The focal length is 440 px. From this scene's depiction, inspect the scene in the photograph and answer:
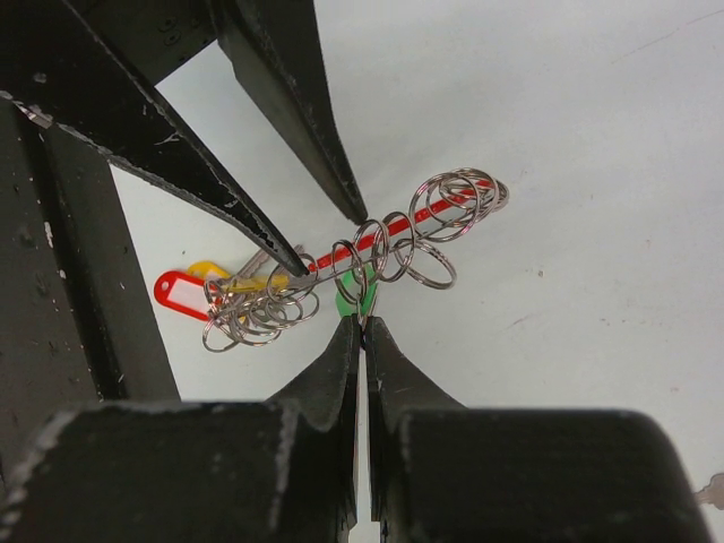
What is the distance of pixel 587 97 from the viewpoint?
313 millimetres

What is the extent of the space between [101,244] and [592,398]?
1.122ft

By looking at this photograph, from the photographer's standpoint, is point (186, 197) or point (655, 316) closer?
point (186, 197)

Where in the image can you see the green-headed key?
(348, 299)

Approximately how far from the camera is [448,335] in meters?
0.294

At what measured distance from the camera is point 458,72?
0.300 m

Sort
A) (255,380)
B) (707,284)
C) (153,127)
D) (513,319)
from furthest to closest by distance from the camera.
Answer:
(707,284) > (513,319) > (255,380) > (153,127)

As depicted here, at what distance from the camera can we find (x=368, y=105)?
0.290m

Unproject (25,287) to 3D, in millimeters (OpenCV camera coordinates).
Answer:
(-200, 8, 256)

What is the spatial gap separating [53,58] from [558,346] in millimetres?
307

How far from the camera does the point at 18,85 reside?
3.20 inches

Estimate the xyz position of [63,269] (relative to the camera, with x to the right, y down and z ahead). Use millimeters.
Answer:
(-181, -3, 262)

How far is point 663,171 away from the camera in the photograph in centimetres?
32.0

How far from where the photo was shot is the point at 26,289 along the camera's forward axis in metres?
0.256

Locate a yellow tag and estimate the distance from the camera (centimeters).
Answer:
(209, 270), 27.3 centimeters

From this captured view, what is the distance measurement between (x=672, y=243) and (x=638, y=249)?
2.8cm

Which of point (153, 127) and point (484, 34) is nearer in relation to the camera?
point (153, 127)

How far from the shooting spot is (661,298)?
31.7 cm

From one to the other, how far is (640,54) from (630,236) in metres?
0.134

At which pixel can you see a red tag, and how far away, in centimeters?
(182,292), 27.1 centimeters
